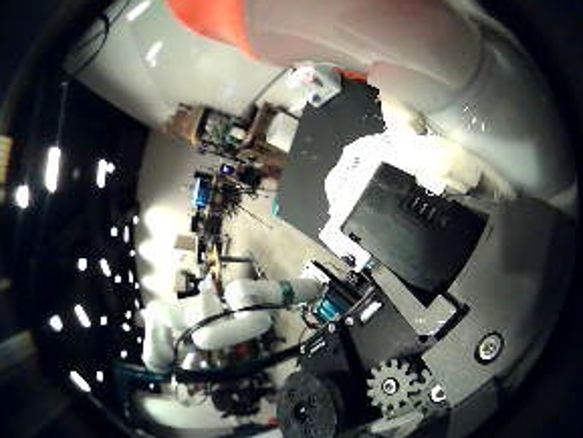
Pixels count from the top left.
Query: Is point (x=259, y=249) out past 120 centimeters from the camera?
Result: Yes
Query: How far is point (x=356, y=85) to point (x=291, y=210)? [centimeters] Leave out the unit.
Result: 59.0
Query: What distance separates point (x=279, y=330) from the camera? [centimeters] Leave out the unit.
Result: 187.2
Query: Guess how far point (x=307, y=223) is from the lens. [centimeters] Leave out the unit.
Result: 56.1
